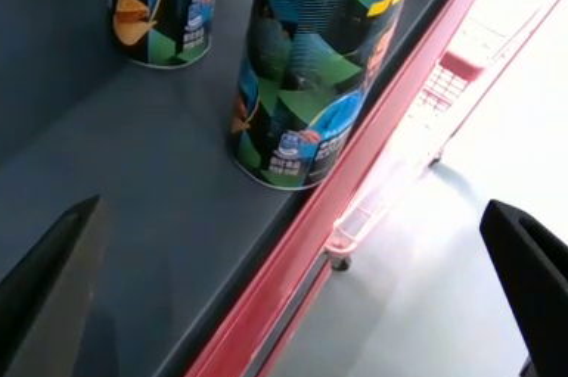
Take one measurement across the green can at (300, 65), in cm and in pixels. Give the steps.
Real size ~ 6.0 cm
Edges: (245, 53), (370, 81)
Apparent size = sqrt((370 - 245)**2 + (81 - 53)**2) = 128 px
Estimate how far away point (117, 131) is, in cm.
28.0
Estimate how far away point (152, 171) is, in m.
0.269
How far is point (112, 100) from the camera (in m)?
0.291
